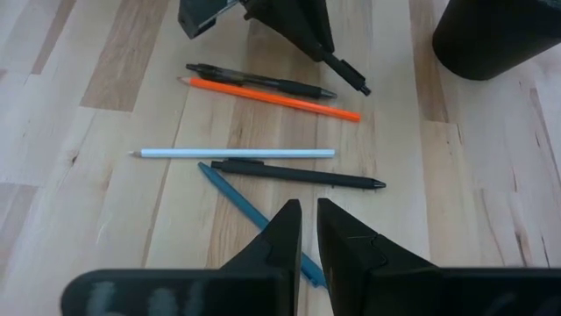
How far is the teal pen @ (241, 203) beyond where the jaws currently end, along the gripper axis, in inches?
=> I'd say 4.0 inches.
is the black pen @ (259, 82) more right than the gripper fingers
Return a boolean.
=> false
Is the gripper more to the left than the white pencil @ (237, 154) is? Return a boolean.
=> false
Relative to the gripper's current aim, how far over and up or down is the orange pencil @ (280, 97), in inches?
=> The offset is 0.4 inches to the left and 0.7 inches up.
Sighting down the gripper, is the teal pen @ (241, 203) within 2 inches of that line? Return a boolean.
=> false
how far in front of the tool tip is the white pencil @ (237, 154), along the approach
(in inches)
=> About 5.2 inches, forward only.
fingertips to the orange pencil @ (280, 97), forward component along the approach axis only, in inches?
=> About 6.7 inches.
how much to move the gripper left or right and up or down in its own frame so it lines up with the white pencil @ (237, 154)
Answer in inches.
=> In the tool frame, pointing the fingers straight at the white pencil @ (237, 154) calls for a shift of 1.9 inches to the left and 1.0 inches down.
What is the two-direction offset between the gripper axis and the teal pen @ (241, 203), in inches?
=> The alignment correction needed for the teal pen @ (241, 203) in the gripper frame is 1.7 inches to the left and 2.2 inches down.
